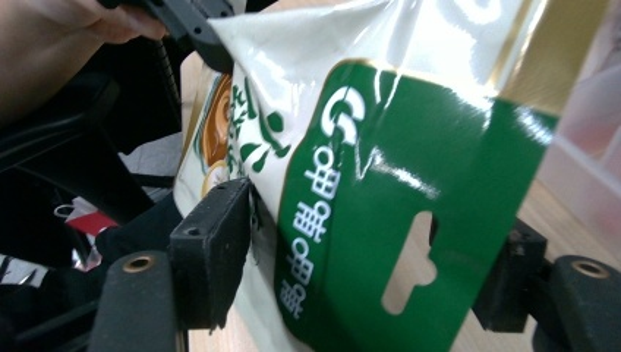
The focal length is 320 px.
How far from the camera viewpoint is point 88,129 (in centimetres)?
32.0

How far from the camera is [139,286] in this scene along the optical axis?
0.199 feet

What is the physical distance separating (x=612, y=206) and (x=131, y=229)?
1.125ft

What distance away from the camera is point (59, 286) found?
0.303 m

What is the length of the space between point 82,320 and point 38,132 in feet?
0.626

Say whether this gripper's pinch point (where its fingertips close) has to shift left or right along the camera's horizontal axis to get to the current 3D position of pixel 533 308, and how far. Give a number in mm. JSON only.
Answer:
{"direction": "right", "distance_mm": 37}

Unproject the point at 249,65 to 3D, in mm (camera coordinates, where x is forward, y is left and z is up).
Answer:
(112, 21, 39)

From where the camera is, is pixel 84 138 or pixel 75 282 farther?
pixel 84 138

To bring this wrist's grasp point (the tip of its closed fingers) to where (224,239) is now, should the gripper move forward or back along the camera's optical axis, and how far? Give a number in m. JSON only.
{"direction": "back", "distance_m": 0.036}

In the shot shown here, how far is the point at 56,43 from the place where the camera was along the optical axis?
0.260 metres

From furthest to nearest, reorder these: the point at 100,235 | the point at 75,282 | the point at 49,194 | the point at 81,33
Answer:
the point at 49,194 → the point at 100,235 → the point at 75,282 → the point at 81,33

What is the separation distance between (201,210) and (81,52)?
28.3cm

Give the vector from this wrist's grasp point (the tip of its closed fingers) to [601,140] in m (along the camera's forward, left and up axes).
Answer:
(0.013, -0.106, 0.021)

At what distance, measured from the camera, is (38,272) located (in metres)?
1.360

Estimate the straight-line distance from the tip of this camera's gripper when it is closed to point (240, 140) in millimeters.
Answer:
41

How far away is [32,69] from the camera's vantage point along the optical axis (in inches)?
10.91

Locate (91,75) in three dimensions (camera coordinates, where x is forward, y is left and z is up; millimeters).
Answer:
(348, 241, 110)

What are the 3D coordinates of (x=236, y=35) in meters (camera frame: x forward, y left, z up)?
(0.115, 0.027, 0.050)

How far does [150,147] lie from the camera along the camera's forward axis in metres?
1.565

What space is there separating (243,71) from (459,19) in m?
0.075

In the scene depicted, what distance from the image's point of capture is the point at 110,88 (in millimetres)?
339

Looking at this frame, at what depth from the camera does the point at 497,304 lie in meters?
0.068

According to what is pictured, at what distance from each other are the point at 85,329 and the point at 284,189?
262mm

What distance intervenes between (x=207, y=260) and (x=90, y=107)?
32.8 centimetres

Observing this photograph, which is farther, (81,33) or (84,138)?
(84,138)

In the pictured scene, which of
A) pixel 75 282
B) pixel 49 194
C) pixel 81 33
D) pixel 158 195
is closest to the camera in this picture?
pixel 81 33

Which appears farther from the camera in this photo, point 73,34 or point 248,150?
point 73,34
